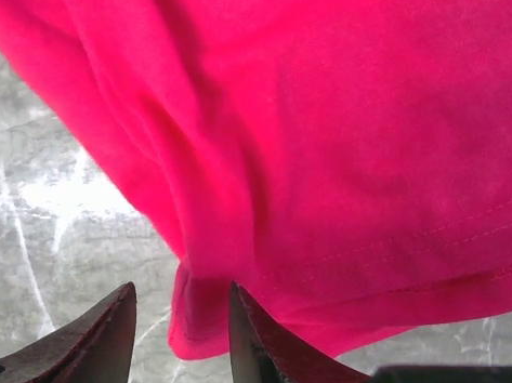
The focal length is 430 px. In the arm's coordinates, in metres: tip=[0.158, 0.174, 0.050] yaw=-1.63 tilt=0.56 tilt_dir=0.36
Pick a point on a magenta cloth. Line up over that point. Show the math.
Magenta cloth: at (323, 143)
Going straight down, the gripper lands at: (193, 276)
Offset right in the image ≈ 0.044 m
Offset up in the image ≈ 0.049 m
Image right, in the arm's axes = (cos(yaw), sin(yaw)) = (cos(-1.63), sin(-1.63)) = (-0.059, -0.998)
Image up, in the arm's axes = (-sin(yaw), cos(yaw)) = (0.998, -0.059)
Move = offset right × image right + offset up × image up = 0.044 × (-0.059, -0.998) + 0.049 × (0.998, -0.059) = (0.046, -0.047) m
New position = tip + move = (0.158, 0.174) + (0.046, -0.047) = (0.204, 0.127) m
Distance to move = √(0.046² + (-0.047)²) = 0.066 m
Lined up to begin with (within 0.02 m)? 0.066 ≥ 0.02, so no
